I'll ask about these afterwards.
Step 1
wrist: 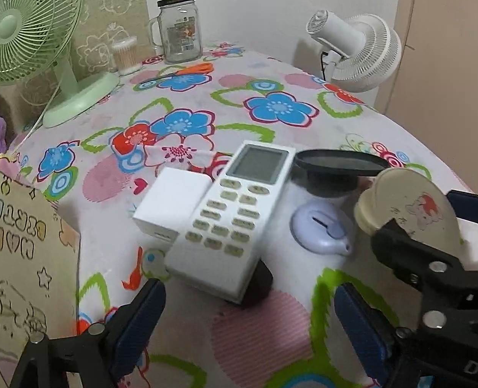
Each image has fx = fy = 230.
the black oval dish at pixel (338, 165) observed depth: 15.9cm
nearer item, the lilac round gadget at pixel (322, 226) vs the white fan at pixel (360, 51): The lilac round gadget
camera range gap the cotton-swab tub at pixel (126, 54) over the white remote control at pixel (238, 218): 24.1cm
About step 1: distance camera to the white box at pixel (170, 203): 14.2cm
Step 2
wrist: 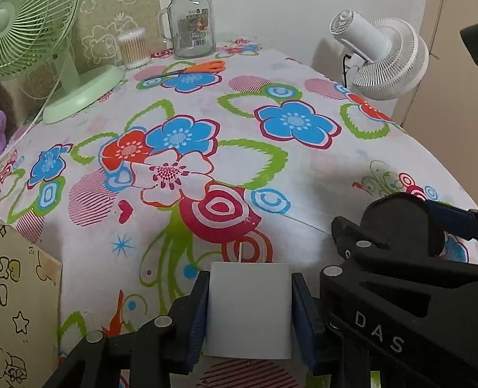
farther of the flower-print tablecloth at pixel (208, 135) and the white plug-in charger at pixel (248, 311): The flower-print tablecloth
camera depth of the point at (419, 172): 17.3cm
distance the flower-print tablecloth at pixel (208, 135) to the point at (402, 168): 18.1cm
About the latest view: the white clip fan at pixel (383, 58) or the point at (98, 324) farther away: The white clip fan at pixel (383, 58)
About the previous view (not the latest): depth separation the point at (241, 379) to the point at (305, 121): 14.1cm
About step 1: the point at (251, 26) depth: 53.5cm
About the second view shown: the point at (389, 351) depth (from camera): 4.3cm
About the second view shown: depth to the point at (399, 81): 43.4cm
